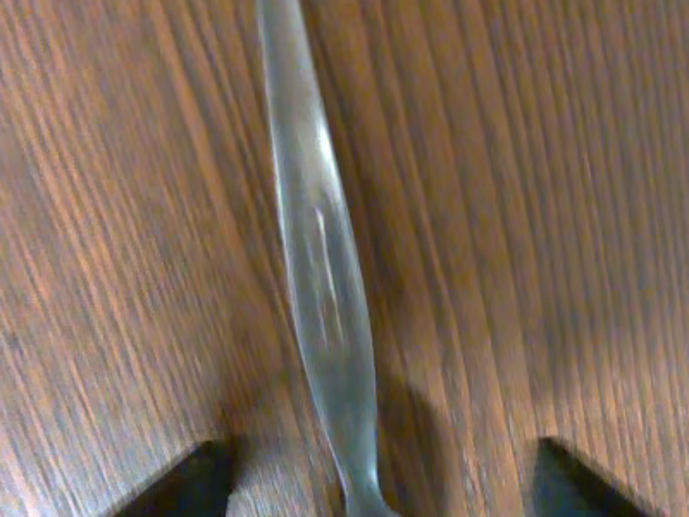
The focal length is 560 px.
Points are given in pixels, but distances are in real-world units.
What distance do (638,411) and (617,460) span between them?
0.011m

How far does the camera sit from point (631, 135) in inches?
4.10

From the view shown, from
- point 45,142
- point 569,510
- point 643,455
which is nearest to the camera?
point 569,510

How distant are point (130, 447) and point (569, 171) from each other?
9.4 cm

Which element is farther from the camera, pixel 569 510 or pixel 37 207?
pixel 37 207

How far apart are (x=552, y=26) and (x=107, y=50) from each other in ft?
0.249

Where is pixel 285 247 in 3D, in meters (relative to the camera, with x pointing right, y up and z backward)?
(-0.010, 0.002, -0.098)

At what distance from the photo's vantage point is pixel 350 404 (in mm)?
101

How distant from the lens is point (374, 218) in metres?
0.099

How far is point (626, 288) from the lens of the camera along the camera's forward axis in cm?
10.8

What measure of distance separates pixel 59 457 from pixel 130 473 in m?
0.012

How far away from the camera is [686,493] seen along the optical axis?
0.116m

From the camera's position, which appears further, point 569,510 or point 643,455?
point 643,455

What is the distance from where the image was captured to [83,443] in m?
0.097

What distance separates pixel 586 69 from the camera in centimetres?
10.1

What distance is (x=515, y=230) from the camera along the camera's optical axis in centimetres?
10.3

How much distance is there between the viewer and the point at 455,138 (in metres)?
0.100

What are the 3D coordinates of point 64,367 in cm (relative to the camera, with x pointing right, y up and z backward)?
(-4.6, -1.8, -9.5)

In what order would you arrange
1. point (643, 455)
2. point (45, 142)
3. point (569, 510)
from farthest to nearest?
point (643, 455) > point (45, 142) > point (569, 510)

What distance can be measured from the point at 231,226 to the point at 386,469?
5.4cm

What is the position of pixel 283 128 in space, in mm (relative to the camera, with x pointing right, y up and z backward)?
(-10, 22, -95)

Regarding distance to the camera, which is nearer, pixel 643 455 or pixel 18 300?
pixel 18 300
